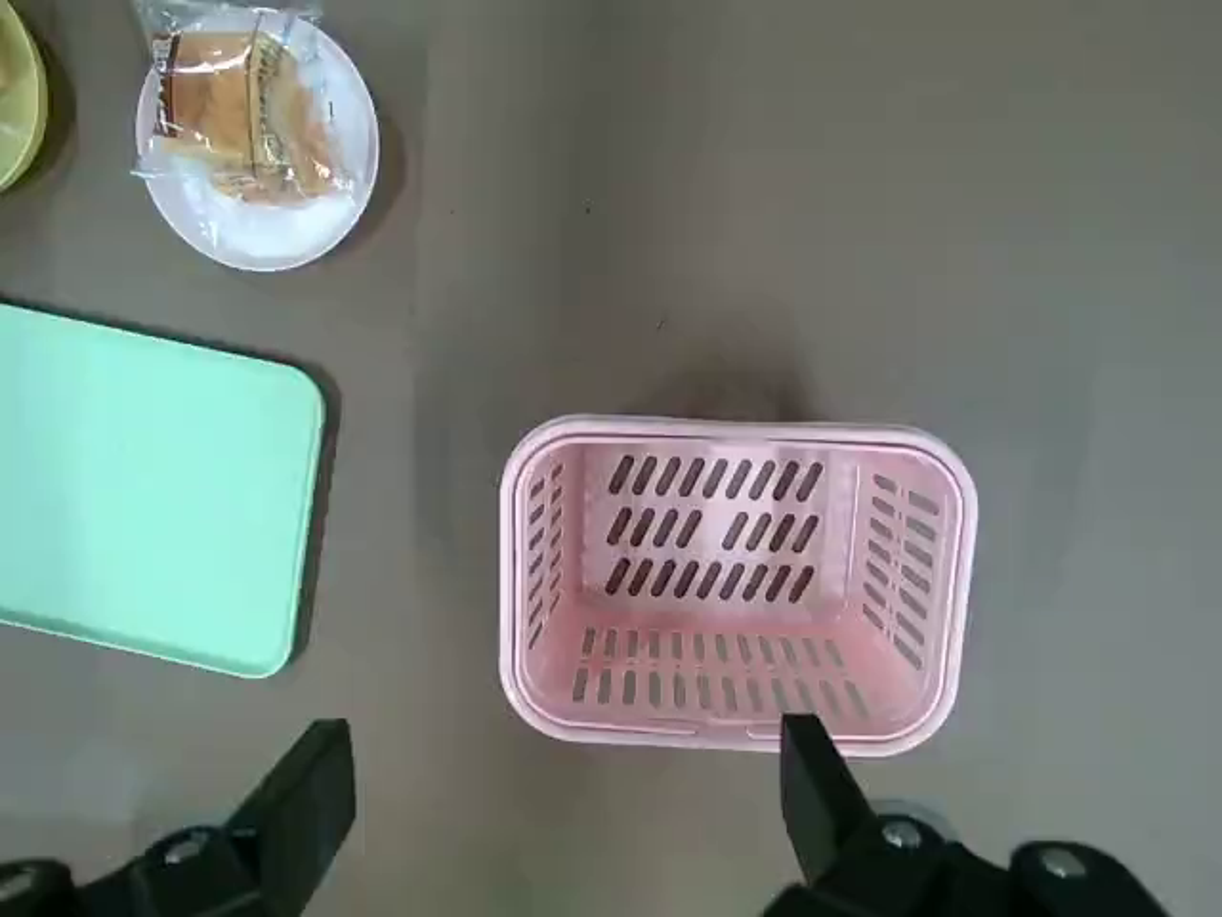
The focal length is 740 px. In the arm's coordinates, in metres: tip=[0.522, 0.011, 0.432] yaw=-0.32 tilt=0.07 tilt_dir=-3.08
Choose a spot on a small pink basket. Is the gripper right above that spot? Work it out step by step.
Small pink basket: at (711, 581)
Going straight down, the gripper lands at: (637, 455)
Gap right in the picture ≈ 0.058 m
Gap up in the picture ≈ -0.102 m
Picture right, in the arm's axes = (cos(yaw), sin(yaw)) = (cos(-0.32), sin(-0.32)) = (0.949, -0.315)
Picture up, in the arm's axes = (-sin(yaw), cos(yaw)) = (0.315, 0.949)
Move = gap right * picture right + gap up * picture up = 0.058 * (0.949, -0.315) + (-0.102) * (0.315, 0.949) = (0.023, -0.115) m
Target = tip + move = (0.522, 0.011) + (0.023, -0.115) = (0.545, -0.104) m
Distance to move = sqrt(0.023^2 + (-0.115)^2) = 0.117 m
Lined up (within 0.02 m)? 0.117 >= 0.02, so no
